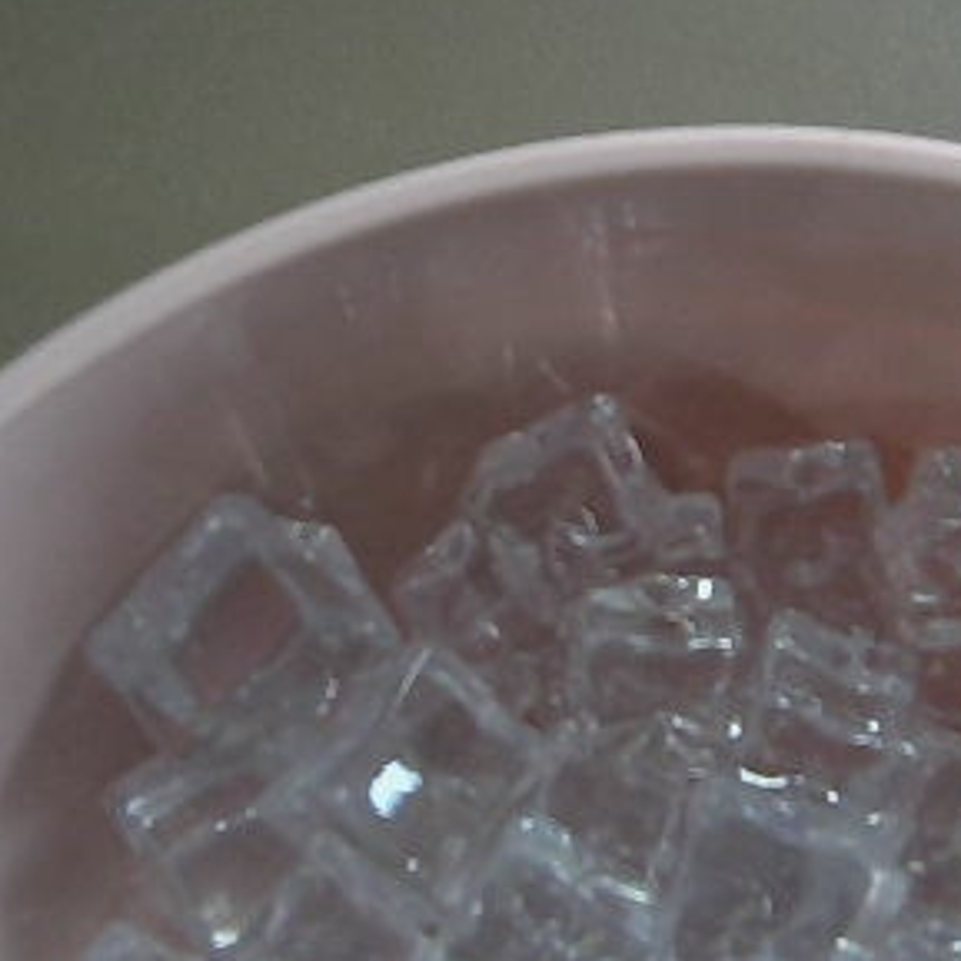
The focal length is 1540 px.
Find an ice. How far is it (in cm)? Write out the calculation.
Pixel: (244, 633)
Endpoints: (155, 738), (340, 542)
Span in pixels = √((340 − 155)² + (738 − 542)²) = 270 px
Physical span ≈ 3.1 cm
Depth = focal length × physical span ÷ span in pixels = 1540 × 3.1 ÷ 270 = 17.7 cm
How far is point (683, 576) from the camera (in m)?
0.186
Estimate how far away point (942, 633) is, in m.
0.186
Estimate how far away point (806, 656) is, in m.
0.185
